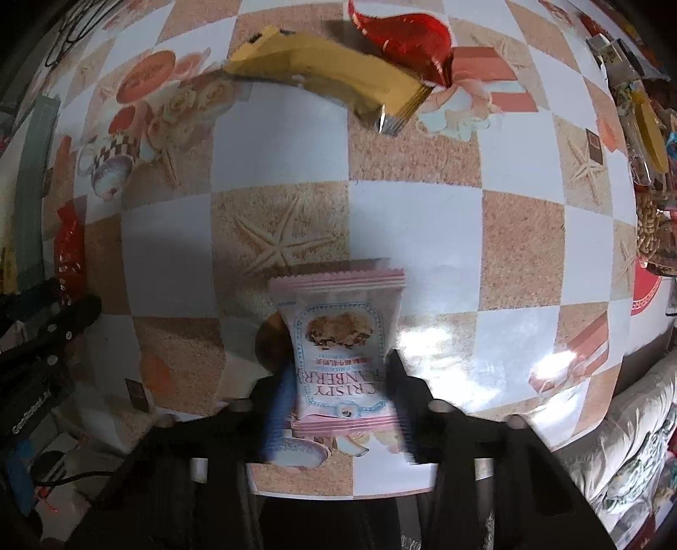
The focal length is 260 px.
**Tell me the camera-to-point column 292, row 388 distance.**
100 millimeters.

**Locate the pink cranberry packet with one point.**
column 338, row 338

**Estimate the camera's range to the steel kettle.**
Steel kettle not visible.

